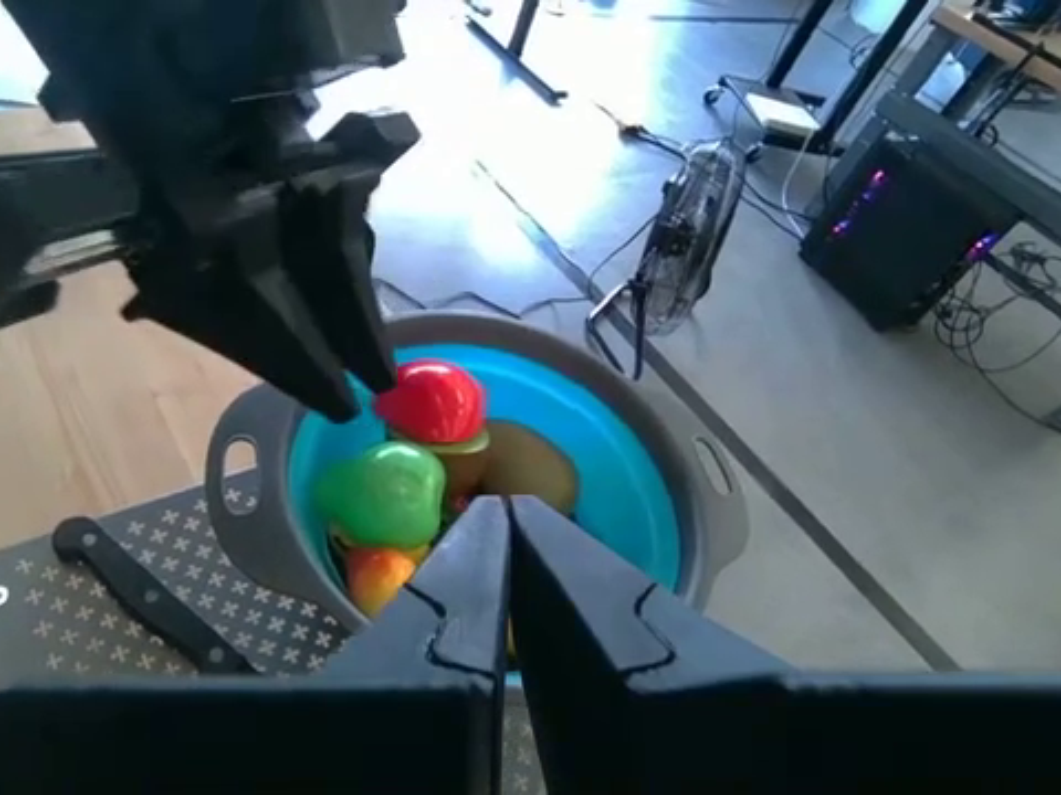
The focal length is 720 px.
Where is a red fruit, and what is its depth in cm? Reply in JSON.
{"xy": [429, 407], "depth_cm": 33.4}
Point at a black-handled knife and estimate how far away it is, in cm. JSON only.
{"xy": [82, 542], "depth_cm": 31.7}
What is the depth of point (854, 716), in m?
0.034
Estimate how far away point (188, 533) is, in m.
0.343
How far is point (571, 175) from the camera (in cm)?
276.6
